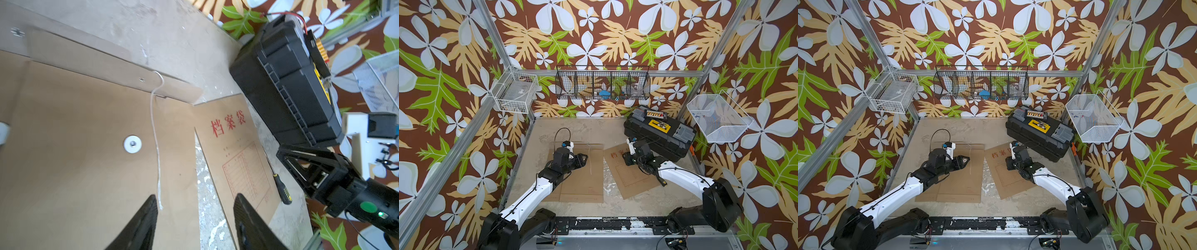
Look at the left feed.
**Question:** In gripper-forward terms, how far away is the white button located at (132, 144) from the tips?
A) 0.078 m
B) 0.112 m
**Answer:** B)

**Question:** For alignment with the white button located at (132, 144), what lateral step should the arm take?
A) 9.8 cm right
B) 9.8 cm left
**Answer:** B)

